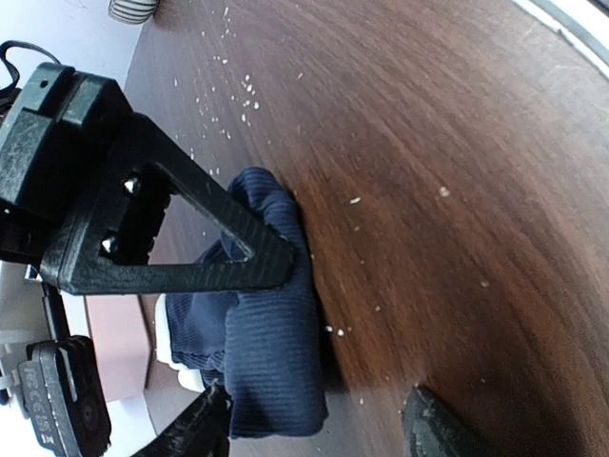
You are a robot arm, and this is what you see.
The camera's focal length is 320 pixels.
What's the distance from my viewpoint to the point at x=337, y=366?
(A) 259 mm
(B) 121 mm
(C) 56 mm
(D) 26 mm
B

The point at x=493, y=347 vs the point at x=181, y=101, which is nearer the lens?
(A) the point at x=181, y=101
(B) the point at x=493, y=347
B

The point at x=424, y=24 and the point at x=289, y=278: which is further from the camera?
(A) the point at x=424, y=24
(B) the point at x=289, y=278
B

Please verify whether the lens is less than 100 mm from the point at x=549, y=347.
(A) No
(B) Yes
B

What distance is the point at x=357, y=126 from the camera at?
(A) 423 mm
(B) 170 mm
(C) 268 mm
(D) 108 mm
D

